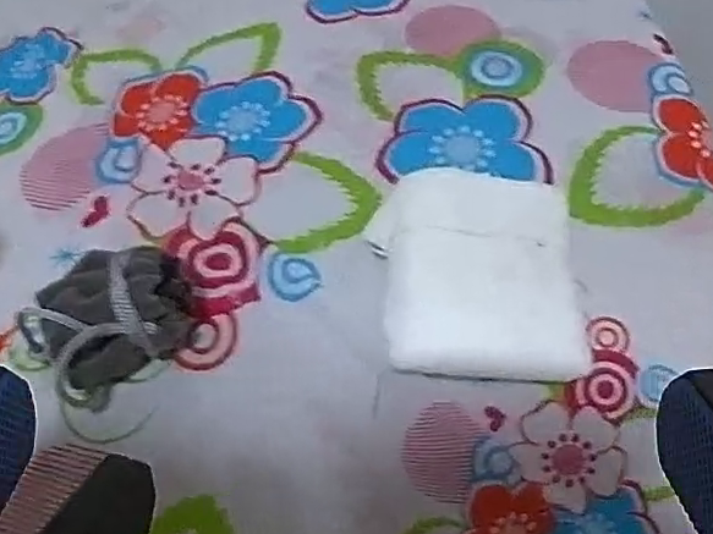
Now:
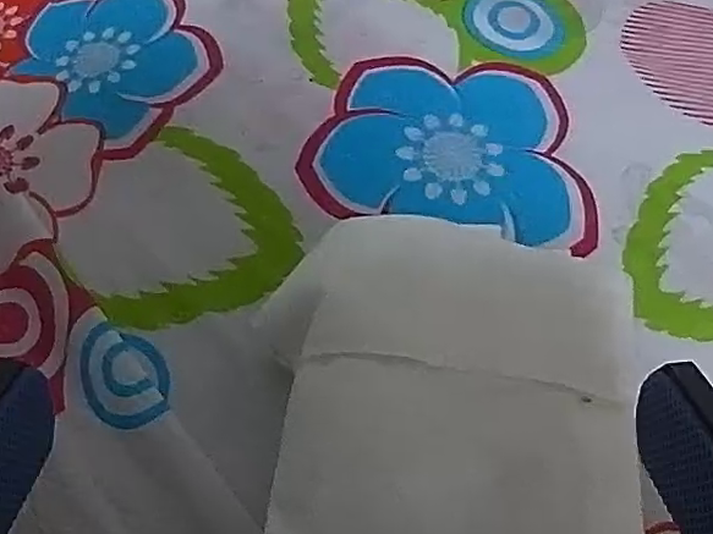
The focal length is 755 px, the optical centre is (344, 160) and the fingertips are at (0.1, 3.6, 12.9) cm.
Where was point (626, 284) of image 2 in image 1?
[570, 202]
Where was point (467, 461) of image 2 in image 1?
[481, 274]
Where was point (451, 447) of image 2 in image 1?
[472, 268]
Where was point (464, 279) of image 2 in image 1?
[473, 193]
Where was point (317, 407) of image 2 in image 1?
[403, 259]
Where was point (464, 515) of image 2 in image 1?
[481, 299]
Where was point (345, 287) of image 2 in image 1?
[410, 201]
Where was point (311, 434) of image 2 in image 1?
[400, 266]
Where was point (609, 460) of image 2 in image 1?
[554, 272]
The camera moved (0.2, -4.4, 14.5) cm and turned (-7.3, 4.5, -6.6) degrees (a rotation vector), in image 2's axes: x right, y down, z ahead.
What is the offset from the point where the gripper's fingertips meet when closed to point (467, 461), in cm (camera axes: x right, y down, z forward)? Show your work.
Same point in image 1: (481, 274)
Lens distortion: large, but it mostly cancels out here
Without the rotation = (481, 274) rotated by (7.3, -4.5, 6.6) degrees = (411, 188)
Shift in y = 188 − 461 = -273 px
Pixels from centre = 188 − 160 = 28 px
Depth = (focal length × move down − pixels from centre × move ahead) / shift = (755 × (-4.4) − 28 × 14.5) / (-273) = (-3322 − 406) / (-273) = -3728 / (-273) = 13.7 cm
Right of the camera ≈ 2.4 cm
Down from the camera ≈ 5.9 cm
From the fingertips = (right, down, depth) − fingertips = (2.4, 5.9, 13.7) − (0.1, 3.6, 12.9) = (2.3, 2.3, 0.8) cm
Between the fingers? no
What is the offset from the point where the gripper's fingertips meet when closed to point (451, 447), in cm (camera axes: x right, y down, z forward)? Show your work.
Same point in image 1: (472, 268)
Lens distortion: large, but it mostly cancels out here
Without the rotation = (472, 268) rotated by (7.3, -4.5, 6.6) degrees = (403, 181)
Shift in y = 181 − 447 = -266 px
Pixels from centre = 181 − 160 = 21 px
Depth = (focal length × move down − pixels from centre × move ahead) / shift = (755 × (-4.4) − 21 × 14.5) / (-266) = (-3322 − 304.5) / (-266) = -3626.5 / (-266) = 13.6 cm
Right of the camera ≈ 2.1 cm
Down from the camera ≈ 5.5 cm
From the fingertips = (right, down, depth) − fingertips = (2.1, 5.5, 13.6) − (0.1, 3.6, 12.9) = (2.0, 1.9, 0.7) cm
Between the fingers? no
